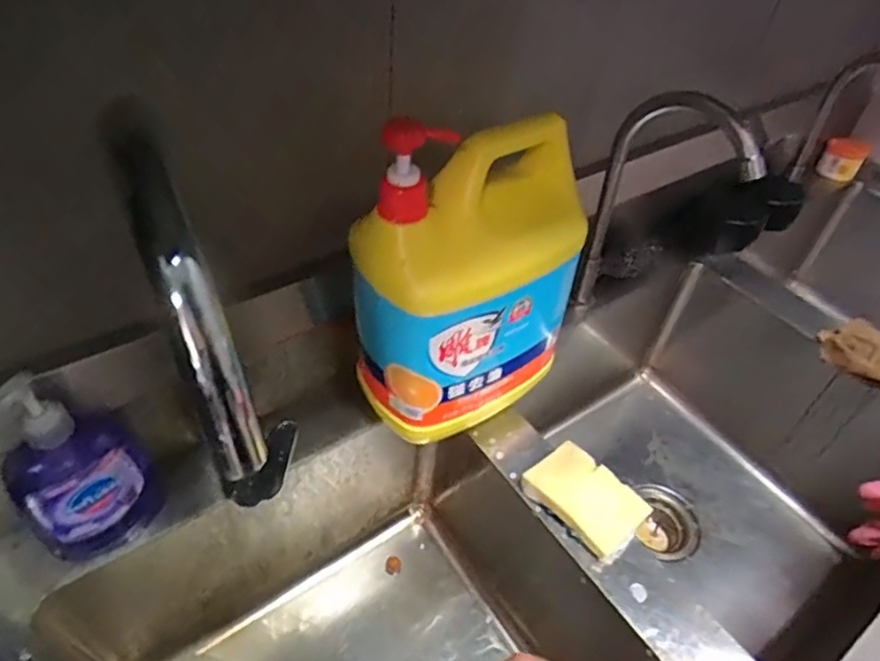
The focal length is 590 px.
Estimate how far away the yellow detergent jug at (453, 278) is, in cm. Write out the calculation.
Endpoints: (414, 118), (414, 444)
Physical span ≈ 29.7 cm
Apparent span = 444 − 118 = 326 px
Depth = focal length × physical span ÷ apparent span = 590 × 29.7 ÷ 326 = 53.8 cm
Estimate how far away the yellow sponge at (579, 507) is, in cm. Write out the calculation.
Endpoints: (541, 460), (631, 539)
Physical span ≈ 11.6 cm
Apparent span = √((631 − 541)² + (539 − 460)²) = 120 px
Depth = focal length × physical span ÷ apparent span = 590 × 11.6 ÷ 120 = 57.0 cm
